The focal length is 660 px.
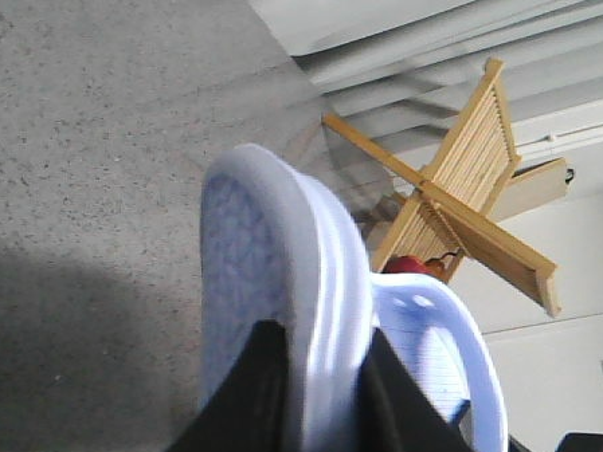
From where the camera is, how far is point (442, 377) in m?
0.258

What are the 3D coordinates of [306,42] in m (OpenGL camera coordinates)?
(0.007, 0.253, -0.899)

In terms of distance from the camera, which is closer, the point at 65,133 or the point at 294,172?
the point at 294,172

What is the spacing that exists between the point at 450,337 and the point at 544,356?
1.694 meters

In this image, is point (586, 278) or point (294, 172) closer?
point (294, 172)

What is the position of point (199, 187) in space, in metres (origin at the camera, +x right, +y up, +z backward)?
(-0.088, 0.034, -0.571)

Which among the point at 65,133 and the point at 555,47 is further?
the point at 555,47

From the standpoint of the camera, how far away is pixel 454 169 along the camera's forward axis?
0.986 metres

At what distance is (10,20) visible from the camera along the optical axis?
38.5 centimetres

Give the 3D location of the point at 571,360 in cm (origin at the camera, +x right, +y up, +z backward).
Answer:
(72.2, -35.7, -178.6)

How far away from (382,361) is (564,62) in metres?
1.077

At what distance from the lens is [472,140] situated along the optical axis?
0.991m

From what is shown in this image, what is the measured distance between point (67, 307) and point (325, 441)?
318 millimetres

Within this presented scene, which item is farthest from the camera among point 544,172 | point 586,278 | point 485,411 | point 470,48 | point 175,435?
point 586,278

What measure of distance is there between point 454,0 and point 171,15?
44.0 centimetres

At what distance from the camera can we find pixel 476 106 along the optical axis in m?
0.917

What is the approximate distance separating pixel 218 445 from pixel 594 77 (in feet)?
3.887

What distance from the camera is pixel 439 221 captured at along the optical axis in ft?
3.351

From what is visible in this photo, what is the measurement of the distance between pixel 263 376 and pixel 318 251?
0.023m

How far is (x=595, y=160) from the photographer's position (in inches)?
60.11

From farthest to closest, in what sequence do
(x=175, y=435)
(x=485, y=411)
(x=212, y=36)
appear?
(x=212, y=36)
(x=175, y=435)
(x=485, y=411)

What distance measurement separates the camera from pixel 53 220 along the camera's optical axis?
1.266 feet

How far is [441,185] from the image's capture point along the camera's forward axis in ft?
3.154
